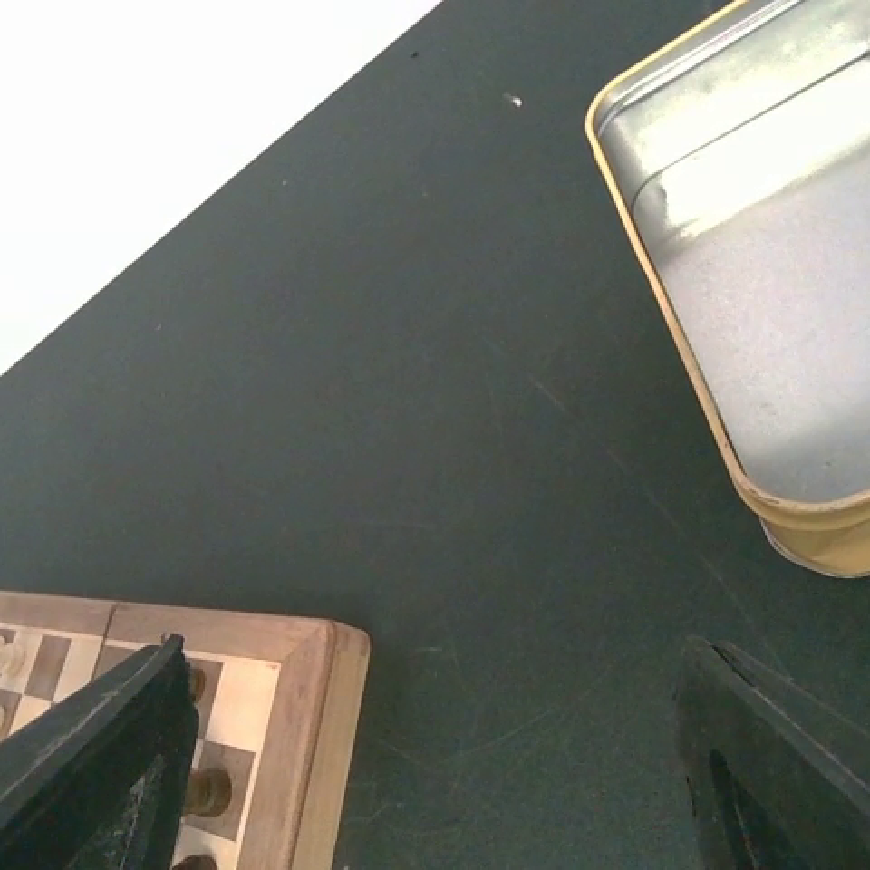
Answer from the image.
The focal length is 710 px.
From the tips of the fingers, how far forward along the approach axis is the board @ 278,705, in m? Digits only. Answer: 0.126
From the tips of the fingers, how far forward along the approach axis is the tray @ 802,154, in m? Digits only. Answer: 0.219
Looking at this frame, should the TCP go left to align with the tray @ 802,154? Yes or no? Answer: No
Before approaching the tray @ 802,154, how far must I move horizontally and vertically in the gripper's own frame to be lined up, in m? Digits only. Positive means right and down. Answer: (0.141, -0.051)
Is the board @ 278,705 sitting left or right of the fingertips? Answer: left
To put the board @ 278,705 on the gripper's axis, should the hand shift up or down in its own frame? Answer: down
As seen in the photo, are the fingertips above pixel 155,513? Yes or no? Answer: No
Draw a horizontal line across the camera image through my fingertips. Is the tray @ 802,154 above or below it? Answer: Above
